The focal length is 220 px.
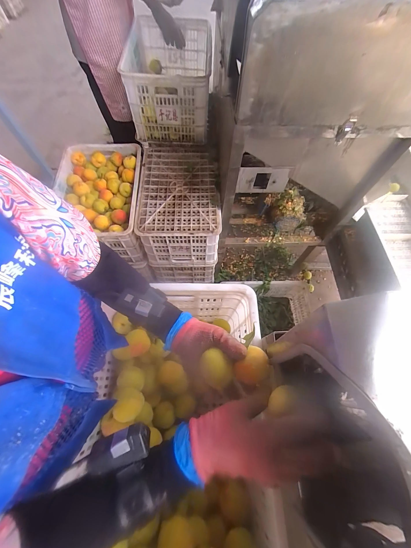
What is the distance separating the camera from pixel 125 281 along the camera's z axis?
37.4 cm

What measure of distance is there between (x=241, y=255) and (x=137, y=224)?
0.928 m

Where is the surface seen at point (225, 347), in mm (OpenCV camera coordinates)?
(30, 110, 329)

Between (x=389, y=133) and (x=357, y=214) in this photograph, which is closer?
(x=389, y=133)

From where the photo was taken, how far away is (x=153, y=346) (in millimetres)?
539

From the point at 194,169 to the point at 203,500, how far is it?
3.587ft

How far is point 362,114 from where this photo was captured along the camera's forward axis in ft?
2.042

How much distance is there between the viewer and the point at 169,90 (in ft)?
2.791

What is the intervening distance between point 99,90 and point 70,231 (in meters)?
1.100

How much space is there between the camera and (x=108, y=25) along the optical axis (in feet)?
2.724

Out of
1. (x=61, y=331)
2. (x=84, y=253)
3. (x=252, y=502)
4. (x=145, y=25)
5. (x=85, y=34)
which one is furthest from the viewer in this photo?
(x=145, y=25)

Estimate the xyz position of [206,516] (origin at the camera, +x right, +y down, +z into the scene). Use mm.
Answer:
(2, 485, 440)

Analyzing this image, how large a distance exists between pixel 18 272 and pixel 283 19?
2.090 ft

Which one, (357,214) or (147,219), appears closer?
(147,219)

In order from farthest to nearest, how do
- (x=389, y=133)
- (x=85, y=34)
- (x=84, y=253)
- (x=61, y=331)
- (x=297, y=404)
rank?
1. (x=85, y=34)
2. (x=389, y=133)
3. (x=84, y=253)
4. (x=297, y=404)
5. (x=61, y=331)

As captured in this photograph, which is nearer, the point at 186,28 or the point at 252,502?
the point at 252,502

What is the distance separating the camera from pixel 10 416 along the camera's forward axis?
0.173m

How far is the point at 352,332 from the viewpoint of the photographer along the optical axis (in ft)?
0.536

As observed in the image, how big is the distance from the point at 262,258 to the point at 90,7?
4.785 feet

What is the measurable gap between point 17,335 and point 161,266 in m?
0.920

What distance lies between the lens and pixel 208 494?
472mm

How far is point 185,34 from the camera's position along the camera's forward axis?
0.959 metres

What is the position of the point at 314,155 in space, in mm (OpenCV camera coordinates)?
(370, -401, 742)
